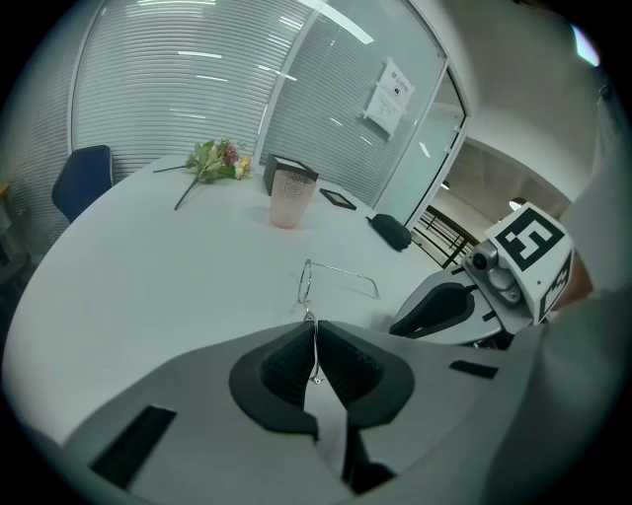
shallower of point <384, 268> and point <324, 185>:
point <384, 268>
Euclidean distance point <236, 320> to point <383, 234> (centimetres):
45.6
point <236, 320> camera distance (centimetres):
12.6
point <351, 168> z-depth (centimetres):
96.5
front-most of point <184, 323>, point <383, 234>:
point <184, 323>
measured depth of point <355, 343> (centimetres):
6.9
